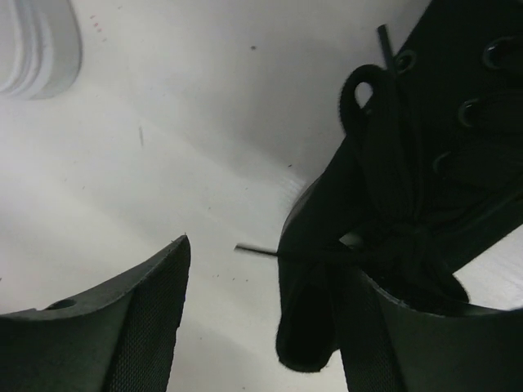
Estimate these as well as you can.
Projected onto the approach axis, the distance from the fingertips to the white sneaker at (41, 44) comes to 8.1 cm.
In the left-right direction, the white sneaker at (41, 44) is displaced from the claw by 10.7 cm to the left.
